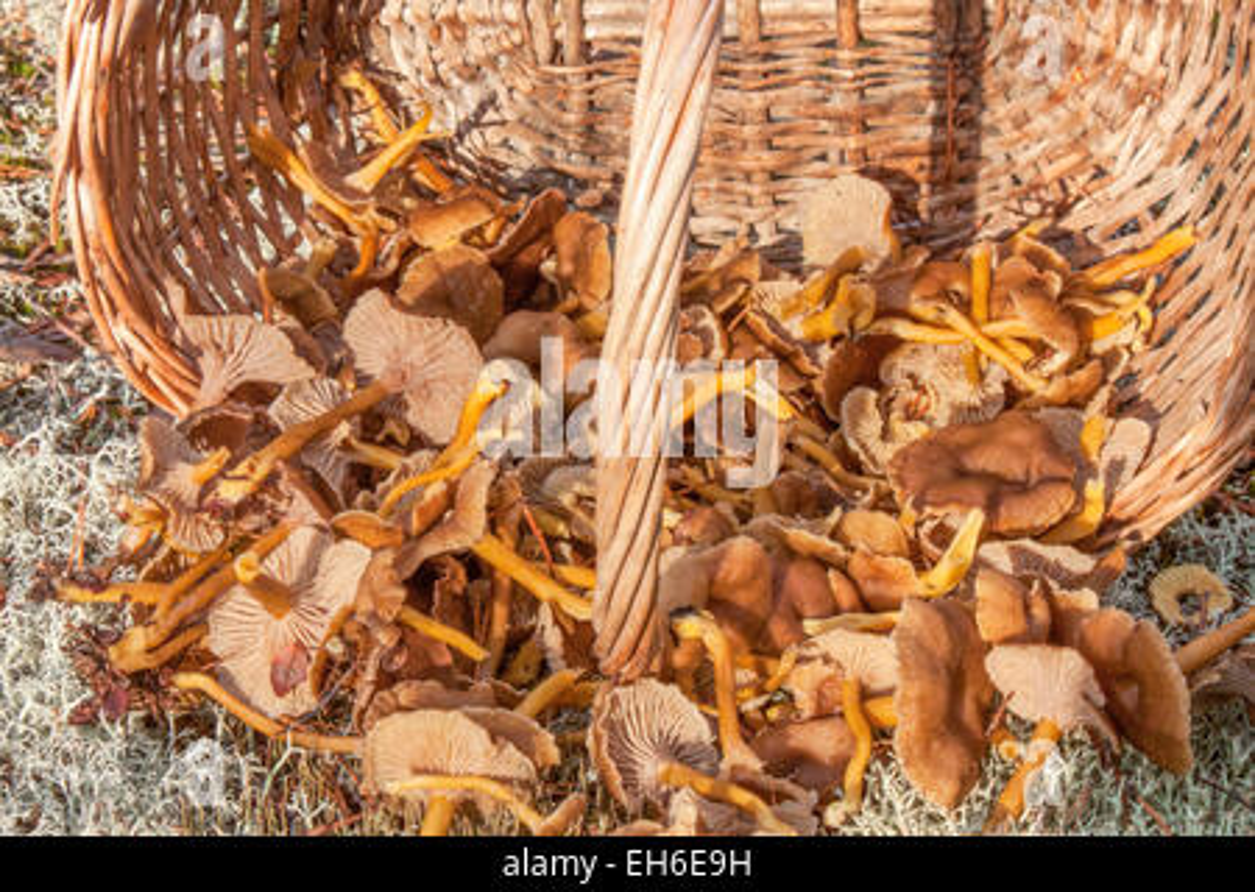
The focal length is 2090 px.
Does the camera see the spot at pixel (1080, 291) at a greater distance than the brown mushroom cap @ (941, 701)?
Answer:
Yes.
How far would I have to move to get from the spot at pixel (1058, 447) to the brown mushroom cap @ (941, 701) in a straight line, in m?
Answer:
0.112 m.
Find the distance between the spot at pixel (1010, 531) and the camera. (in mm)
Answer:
556 mm.
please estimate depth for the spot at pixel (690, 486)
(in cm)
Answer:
59.6 cm.
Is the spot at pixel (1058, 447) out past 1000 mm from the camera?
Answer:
No.
